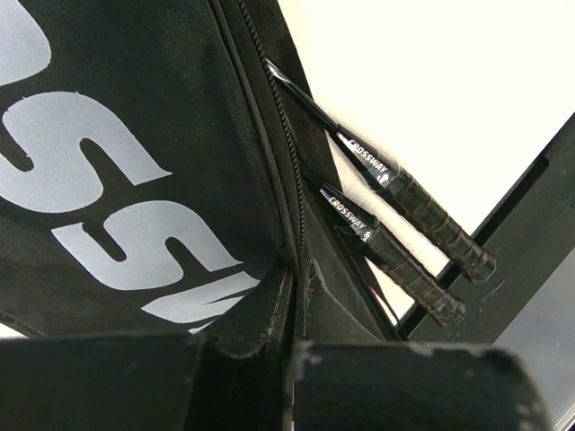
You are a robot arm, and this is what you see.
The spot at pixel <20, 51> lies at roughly 6.4 in from the camera.
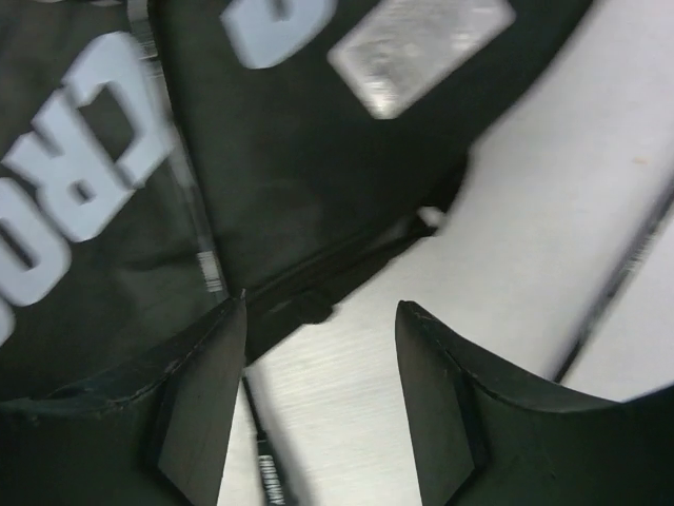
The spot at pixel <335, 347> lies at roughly 9.4 in from the camera.
